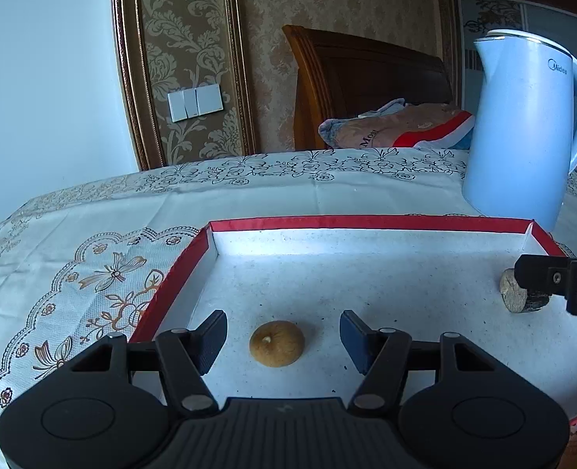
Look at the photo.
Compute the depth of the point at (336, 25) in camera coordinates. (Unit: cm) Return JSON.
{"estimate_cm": 112.8}
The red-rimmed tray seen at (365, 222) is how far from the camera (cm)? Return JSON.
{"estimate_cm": 24.0}
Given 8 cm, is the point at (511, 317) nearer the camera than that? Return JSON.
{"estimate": false}
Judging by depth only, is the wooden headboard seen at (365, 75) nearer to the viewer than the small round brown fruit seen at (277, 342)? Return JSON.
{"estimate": false}
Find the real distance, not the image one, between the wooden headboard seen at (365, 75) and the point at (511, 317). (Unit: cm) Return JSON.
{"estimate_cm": 133.8}
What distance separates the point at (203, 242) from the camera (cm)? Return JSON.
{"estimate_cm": 23.7}
